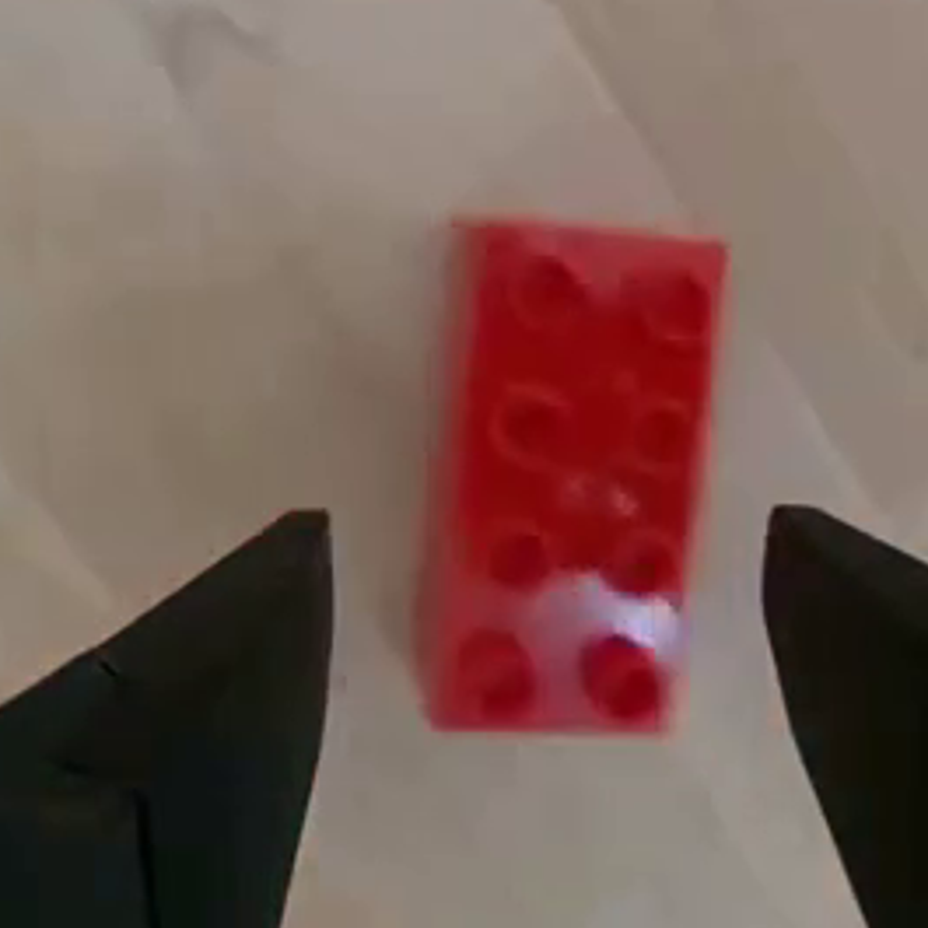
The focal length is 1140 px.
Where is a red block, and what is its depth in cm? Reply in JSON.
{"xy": [572, 467], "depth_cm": 11.8}
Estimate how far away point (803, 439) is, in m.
0.15
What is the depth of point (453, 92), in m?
0.13
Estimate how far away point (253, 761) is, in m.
0.08
